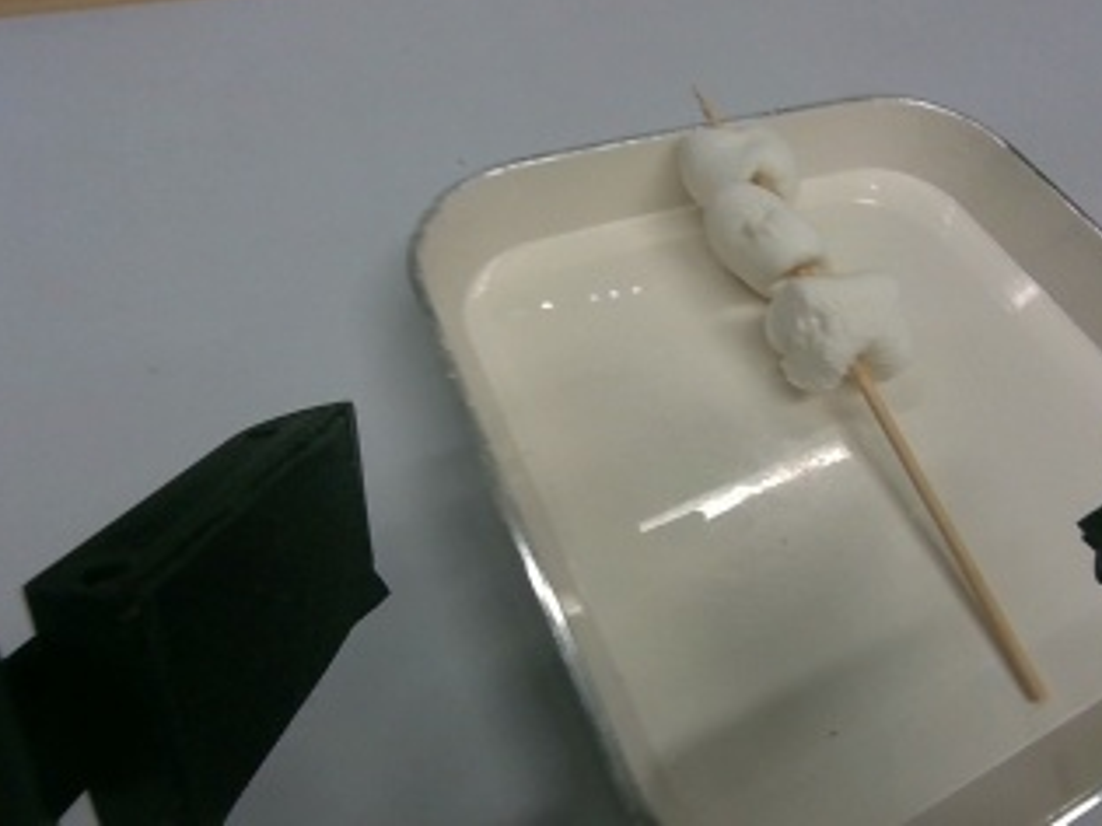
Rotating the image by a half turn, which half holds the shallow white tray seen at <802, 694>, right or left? Left
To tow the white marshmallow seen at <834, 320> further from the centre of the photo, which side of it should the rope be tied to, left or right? Right
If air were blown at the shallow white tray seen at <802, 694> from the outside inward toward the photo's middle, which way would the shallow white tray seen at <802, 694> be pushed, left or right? Left
